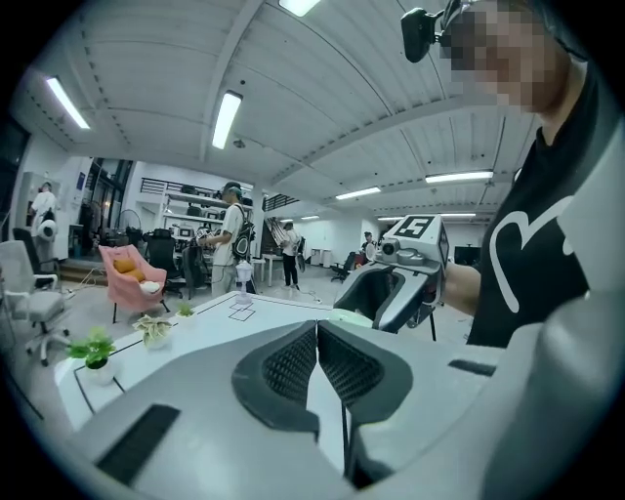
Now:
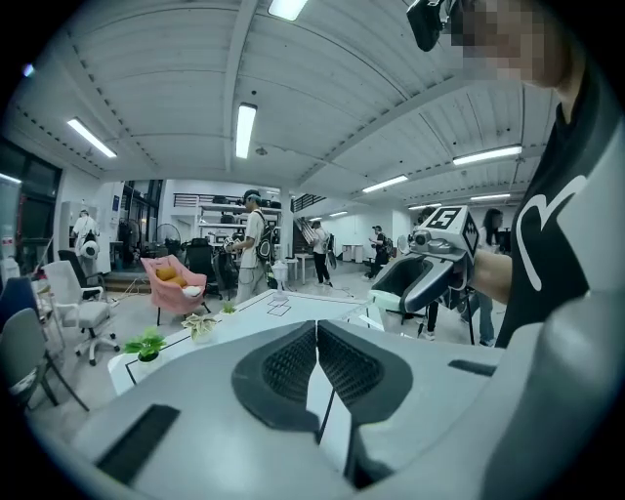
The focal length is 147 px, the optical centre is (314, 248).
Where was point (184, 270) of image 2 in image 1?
[143, 263]
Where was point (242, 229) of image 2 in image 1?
[209, 224]
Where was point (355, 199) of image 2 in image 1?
[328, 205]
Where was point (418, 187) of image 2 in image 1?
[389, 200]
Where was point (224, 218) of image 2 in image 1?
[191, 210]
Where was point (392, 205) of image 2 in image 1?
[362, 214]
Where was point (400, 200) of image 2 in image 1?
[371, 210]
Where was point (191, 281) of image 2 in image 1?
[150, 276]
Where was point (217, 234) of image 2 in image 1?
[181, 227]
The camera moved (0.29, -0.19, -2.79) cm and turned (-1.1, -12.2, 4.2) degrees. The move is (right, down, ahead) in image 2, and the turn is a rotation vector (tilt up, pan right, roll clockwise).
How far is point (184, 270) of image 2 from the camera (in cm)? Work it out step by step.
In image 1: (143, 263)
Lens distortion: too large to triangulate
Estimated depth ≈ 173.9 cm
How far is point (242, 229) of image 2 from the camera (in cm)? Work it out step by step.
In image 1: (209, 224)
Lens distortion: too large to triangulate
Estimated depth ≈ 362.3 cm
